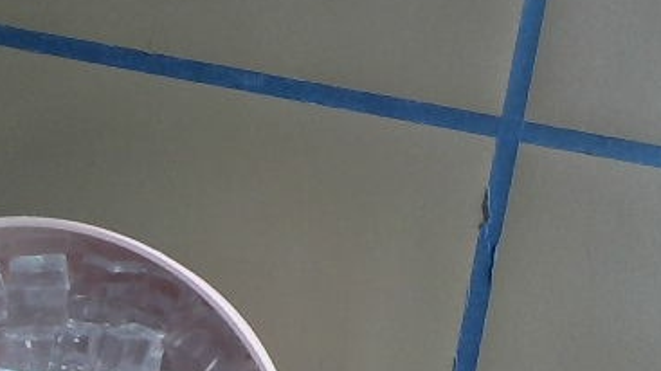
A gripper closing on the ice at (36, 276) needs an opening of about 23 mm.
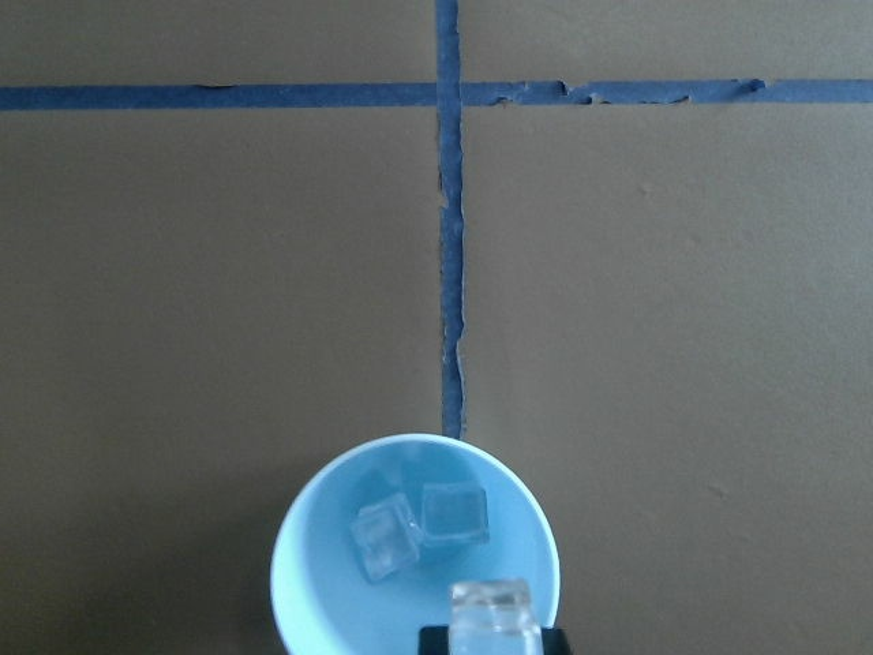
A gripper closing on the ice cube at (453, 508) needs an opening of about 25 mm.
